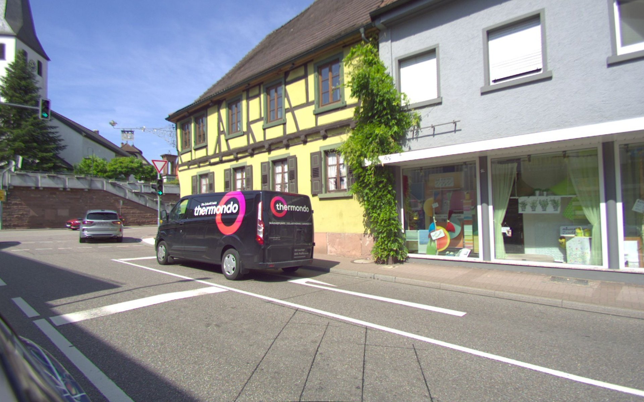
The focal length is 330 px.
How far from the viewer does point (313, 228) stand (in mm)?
7117

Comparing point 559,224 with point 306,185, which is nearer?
point 559,224

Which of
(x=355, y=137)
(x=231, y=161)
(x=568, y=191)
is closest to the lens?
(x=568, y=191)

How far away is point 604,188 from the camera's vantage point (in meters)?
6.63

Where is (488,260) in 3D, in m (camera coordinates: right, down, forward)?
(3.94, 1.35, 7.69)

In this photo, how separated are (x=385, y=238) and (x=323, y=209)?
225cm

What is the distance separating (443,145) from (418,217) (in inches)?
98.5

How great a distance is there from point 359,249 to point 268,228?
4.30 meters

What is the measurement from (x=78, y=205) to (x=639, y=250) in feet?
139

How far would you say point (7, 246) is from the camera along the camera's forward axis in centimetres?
1457

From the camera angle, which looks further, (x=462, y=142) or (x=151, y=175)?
(x=151, y=175)

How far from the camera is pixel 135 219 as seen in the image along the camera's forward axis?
3963 centimetres

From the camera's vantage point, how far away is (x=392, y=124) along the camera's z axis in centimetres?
896

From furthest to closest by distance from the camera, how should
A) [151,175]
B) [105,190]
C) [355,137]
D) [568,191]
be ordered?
[151,175] > [105,190] > [355,137] > [568,191]

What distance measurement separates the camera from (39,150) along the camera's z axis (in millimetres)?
36870

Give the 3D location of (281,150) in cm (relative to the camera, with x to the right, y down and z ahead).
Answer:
(-131, -178, 1239)

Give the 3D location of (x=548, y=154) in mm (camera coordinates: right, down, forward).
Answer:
(5390, -1024, 7790)

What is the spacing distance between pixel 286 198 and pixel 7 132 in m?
43.3

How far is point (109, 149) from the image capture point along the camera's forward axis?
52292 mm

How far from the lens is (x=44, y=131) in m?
40.2

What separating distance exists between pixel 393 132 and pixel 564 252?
476 centimetres

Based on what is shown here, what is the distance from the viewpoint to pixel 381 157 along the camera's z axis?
28.1 feet
